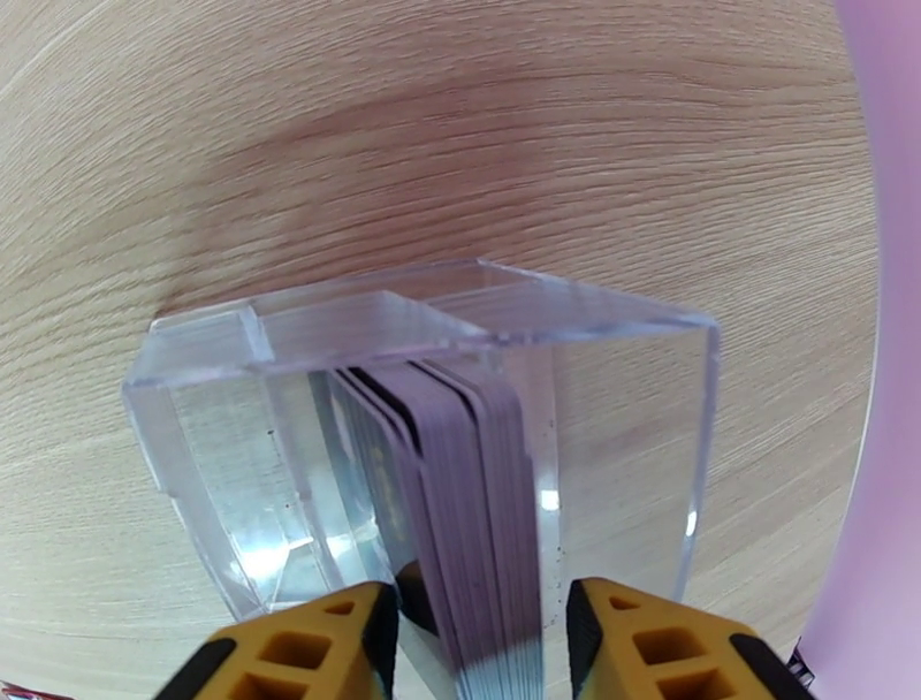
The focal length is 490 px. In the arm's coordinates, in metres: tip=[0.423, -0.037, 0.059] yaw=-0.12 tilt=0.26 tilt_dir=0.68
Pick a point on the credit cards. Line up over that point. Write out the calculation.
Credit cards: pixel (473, 482)
Spot straight below the gripper: (489, 602)
Error right in the image ≈ -0.005 m
Error up in the image ≈ 0.039 m
Image right, in the arm's axes = (cos(yaw), sin(yaw)) = (cos(-0.12), sin(-0.12)) = (0.993, -0.120)
Image up, in the arm's axes = (-sin(yaw), cos(yaw)) = (0.120, 0.993)
Move = error right × image right + error up × image up = -0.005 × (0.993, -0.120) + 0.039 × (0.120, 0.993) = (0.000, 0.039) m
Goal = tip + move = (0.423, -0.037) + (0.000, 0.039) = (0.423, 0.002) m
Distance to move = √(0.000² + 0.039²) = 0.039 m
Already lined up (within 0.02 m)? 0.039 ≥ 0.02, so no
